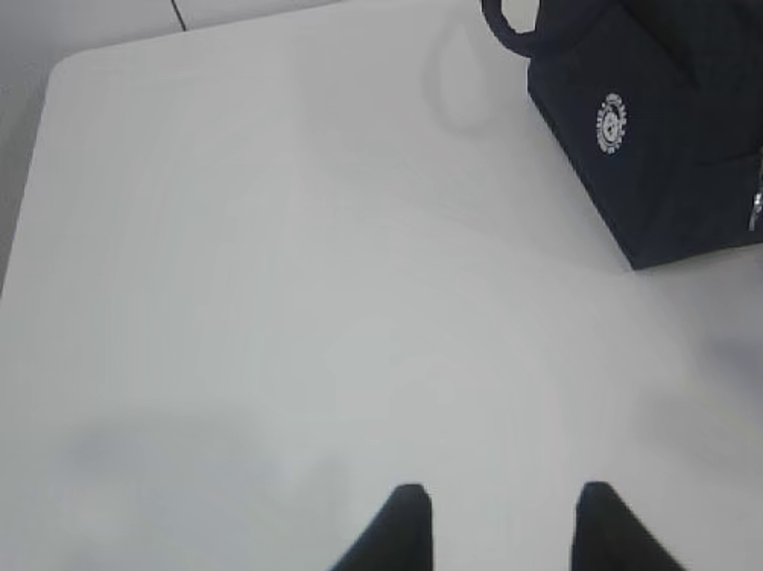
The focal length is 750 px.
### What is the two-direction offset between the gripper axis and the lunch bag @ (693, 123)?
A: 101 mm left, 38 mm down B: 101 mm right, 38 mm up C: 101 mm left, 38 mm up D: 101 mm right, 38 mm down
B: 101 mm right, 38 mm up

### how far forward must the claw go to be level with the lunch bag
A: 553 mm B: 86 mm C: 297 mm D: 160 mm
C: 297 mm

